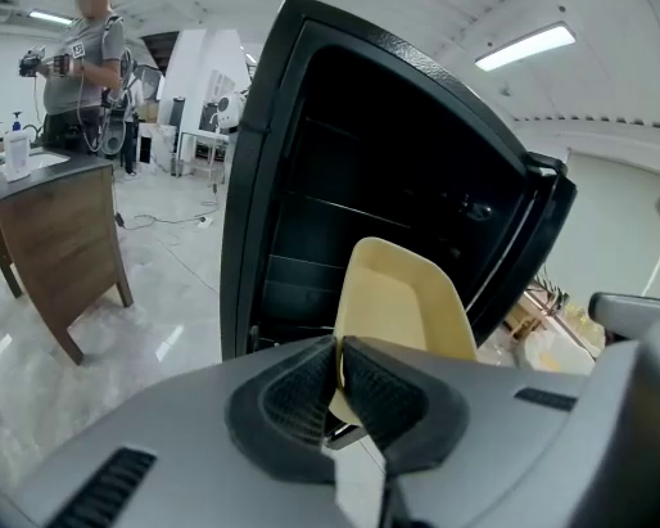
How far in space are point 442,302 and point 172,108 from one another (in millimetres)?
4419

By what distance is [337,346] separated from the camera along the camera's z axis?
0.363 ft

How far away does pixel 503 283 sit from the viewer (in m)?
0.229

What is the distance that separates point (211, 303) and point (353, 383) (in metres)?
1.189

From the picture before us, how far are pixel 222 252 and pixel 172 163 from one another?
3.857 m

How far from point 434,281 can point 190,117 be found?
394.0 cm

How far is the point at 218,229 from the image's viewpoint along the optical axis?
66.96 inches

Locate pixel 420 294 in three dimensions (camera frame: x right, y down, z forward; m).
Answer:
(0.096, 0.034, 0.196)

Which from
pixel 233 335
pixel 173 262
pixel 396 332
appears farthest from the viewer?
pixel 173 262

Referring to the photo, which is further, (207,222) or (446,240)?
(207,222)

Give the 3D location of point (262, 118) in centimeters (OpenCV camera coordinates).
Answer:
(-4.9, -10.2, 11.1)

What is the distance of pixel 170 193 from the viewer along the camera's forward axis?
6.353 ft

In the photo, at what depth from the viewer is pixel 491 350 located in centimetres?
147.0

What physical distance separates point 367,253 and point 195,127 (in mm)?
3826

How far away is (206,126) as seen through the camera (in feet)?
7.933

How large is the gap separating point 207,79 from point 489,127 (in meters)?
4.068

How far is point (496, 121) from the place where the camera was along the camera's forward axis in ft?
0.441

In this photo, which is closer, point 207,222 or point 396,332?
point 396,332

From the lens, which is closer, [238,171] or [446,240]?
[238,171]

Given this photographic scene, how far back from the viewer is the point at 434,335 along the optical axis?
167 millimetres

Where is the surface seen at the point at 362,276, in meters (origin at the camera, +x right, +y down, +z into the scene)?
(0.032, 0.013, 0.190)

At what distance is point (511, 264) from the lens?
220mm

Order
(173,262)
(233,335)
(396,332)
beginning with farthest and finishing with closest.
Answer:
(173,262), (233,335), (396,332)
